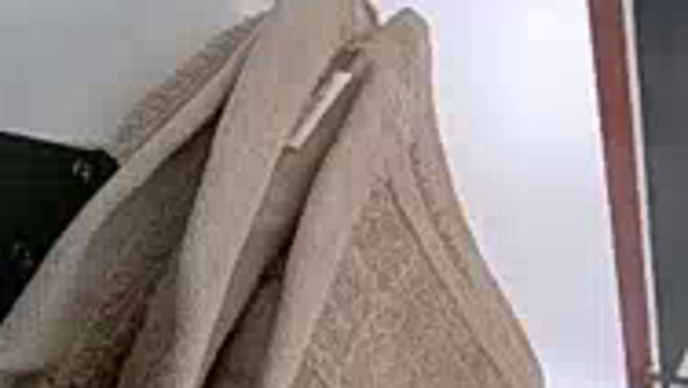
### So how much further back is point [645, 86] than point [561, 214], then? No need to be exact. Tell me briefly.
276 centimeters.

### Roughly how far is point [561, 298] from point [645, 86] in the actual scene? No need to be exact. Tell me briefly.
Looks like 301 centimeters.

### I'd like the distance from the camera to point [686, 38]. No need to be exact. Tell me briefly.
Estimated at 358 centimeters.

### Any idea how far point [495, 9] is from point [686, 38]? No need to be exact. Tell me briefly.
Somewhere around 360 centimeters.

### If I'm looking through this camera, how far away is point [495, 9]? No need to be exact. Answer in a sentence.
The depth is 36 centimeters.

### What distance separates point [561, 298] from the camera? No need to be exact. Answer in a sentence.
I'd say 44 centimeters.

